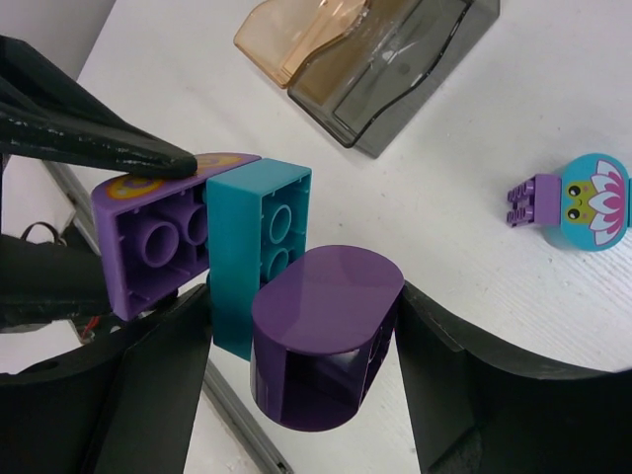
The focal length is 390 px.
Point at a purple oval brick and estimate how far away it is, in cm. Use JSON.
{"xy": [323, 318], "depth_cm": 11.1}
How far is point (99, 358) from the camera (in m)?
0.08
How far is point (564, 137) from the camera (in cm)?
28.7
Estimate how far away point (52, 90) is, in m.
0.12
